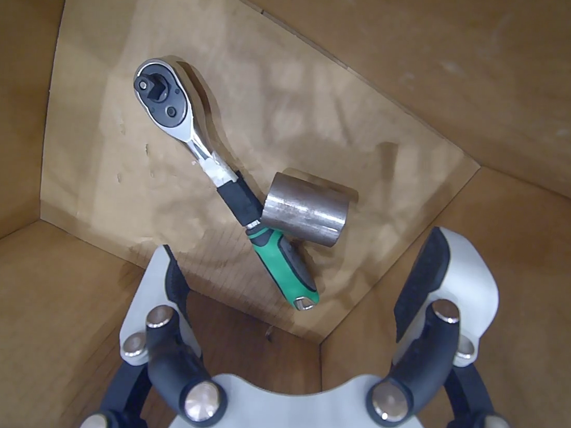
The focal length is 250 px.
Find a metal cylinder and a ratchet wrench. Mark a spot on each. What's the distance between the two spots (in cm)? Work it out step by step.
Metal cylinder: at (309, 212), depth ~ 15.9 cm
Ratchet wrench: at (164, 88), depth ~ 14.5 cm
Gap across the image ~ 11.4 cm
Depth gap = 15.9 - 14.5 = 1.4 cm
Distance = sqrt(gap across the image**2 + depth gap**2) = sqrt(11.4**2 + 1.4**2) = 11.5 cm
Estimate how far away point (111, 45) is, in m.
0.145
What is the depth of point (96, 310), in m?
0.171
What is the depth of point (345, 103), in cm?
16.2
